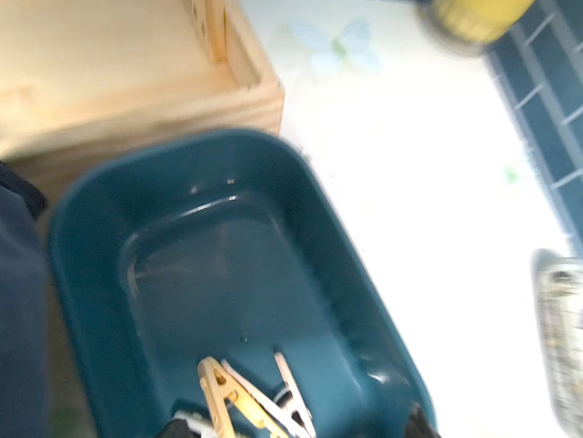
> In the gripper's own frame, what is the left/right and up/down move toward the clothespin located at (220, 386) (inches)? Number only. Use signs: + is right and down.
[-2.1, 3.1]
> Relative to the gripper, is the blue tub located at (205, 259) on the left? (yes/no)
yes
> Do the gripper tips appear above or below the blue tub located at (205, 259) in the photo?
below
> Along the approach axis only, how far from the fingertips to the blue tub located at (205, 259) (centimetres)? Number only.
14.4
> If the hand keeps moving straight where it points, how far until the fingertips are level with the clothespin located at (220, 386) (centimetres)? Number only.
8.0
